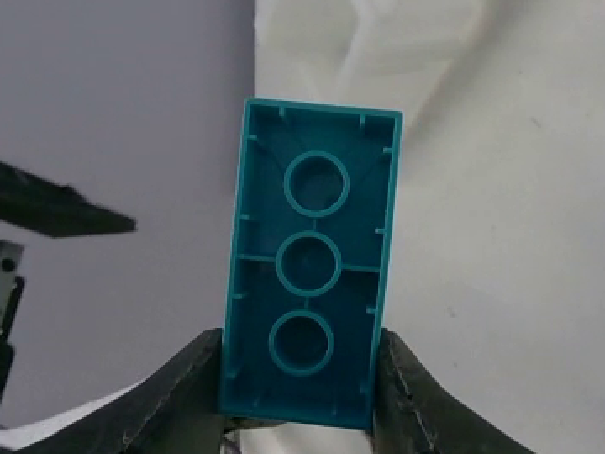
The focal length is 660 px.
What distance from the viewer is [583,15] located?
0.326m

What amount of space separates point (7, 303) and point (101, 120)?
50.8cm

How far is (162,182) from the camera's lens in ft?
2.660

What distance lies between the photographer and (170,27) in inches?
29.01

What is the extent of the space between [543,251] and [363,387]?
0.912 ft

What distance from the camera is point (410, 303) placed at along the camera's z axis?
1.716ft

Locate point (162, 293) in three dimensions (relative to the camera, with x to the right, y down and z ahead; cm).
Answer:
(-18.6, 8.9, 88.0)

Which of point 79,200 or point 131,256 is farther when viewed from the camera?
point 131,256

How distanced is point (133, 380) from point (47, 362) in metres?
0.122

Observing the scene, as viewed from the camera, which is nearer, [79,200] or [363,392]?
[363,392]

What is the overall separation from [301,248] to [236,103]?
69.3 cm

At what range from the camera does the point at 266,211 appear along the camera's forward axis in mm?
135

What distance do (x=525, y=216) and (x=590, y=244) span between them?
5.0 centimetres

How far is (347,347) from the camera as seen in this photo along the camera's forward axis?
0.131 meters

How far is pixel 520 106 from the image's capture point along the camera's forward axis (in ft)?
1.232

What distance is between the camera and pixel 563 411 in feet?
1.245

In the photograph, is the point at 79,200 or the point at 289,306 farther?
the point at 79,200

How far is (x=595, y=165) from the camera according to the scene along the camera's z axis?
0.332m

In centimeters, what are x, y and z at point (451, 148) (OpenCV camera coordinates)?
(10.0, -5.2, 44.1)

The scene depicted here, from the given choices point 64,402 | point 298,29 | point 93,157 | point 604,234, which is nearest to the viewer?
point 604,234

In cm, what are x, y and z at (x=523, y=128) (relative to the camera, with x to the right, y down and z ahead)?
(12.7, -5.6, 37.7)

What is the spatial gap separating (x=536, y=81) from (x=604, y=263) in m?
0.105

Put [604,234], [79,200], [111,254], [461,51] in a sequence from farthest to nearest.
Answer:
[111,254]
[461,51]
[604,234]
[79,200]
